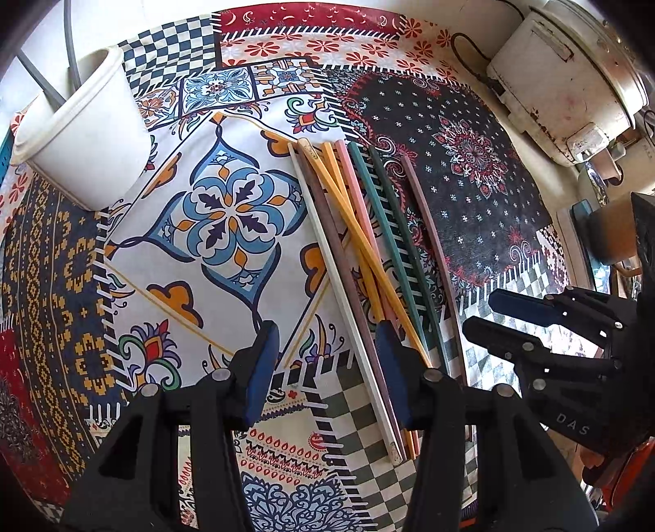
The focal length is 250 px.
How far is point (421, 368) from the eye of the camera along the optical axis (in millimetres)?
80

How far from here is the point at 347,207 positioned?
15.4cm

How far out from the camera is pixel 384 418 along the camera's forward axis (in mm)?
133

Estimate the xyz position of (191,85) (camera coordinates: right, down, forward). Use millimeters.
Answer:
(-128, -167, 166)

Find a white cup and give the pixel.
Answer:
[82,135]

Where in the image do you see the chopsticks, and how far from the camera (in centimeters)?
(356, 246), 15.7 centimeters

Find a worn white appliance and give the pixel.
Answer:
(573,82)

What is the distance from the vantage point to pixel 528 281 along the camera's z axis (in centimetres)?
19.0

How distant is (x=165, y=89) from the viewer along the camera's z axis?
162 mm

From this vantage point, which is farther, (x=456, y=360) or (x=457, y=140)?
(x=457, y=140)

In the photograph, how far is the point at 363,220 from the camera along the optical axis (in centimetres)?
16.1

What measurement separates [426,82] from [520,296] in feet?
0.878

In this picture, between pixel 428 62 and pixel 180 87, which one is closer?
pixel 180 87

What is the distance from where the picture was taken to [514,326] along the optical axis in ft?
0.565

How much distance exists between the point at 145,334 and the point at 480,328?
0.203 meters

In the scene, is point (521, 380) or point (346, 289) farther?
point (346, 289)

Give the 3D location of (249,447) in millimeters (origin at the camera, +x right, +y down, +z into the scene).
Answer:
(-47, 109, 114)

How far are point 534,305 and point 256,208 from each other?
0.197m

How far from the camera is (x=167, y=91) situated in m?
0.162

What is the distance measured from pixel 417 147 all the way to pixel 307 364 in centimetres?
19.4
